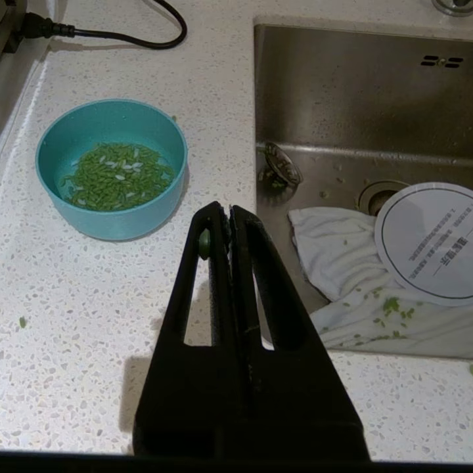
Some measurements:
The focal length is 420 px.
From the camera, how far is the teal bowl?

36 centimetres

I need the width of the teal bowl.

12 centimetres

